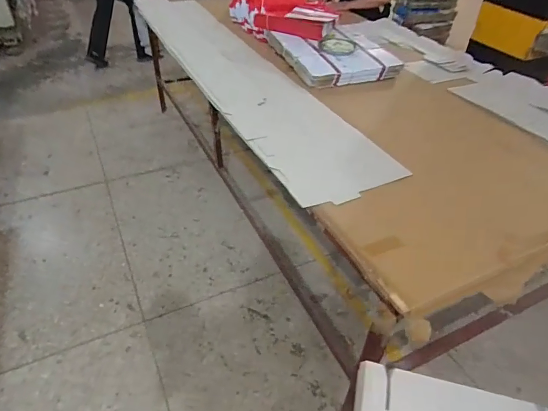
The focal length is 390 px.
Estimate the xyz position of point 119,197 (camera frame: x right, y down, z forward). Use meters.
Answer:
(-0.800, -0.039, 2.014)

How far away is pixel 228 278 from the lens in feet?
5.55

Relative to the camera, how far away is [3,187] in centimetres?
198.9

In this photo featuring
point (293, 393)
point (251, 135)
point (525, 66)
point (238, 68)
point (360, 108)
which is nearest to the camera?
point (251, 135)

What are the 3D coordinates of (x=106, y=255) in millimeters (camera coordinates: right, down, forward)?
(-753, 223, 1748)

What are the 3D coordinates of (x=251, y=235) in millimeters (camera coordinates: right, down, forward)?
(-109, 141, 1857)

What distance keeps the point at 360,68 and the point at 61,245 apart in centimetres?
152.8

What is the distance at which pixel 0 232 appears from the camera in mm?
1824

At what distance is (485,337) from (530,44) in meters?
1.71

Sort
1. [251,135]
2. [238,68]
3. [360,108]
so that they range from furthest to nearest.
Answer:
[238,68] → [360,108] → [251,135]

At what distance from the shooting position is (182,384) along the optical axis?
133.2cm

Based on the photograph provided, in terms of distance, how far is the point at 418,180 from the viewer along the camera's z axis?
135.8cm

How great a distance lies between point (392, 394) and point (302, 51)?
1472 mm

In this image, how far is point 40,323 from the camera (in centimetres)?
146.0

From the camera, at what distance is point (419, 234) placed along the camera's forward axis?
1.34 m

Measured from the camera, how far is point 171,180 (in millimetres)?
2146

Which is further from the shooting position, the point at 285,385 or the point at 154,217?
the point at 154,217

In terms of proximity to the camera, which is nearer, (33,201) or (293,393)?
(293,393)

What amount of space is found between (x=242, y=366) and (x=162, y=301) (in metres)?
0.43

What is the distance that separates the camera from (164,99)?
104.51 inches

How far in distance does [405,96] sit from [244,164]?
943 mm

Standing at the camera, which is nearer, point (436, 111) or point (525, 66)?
point (436, 111)

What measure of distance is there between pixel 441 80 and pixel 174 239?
4.604 ft
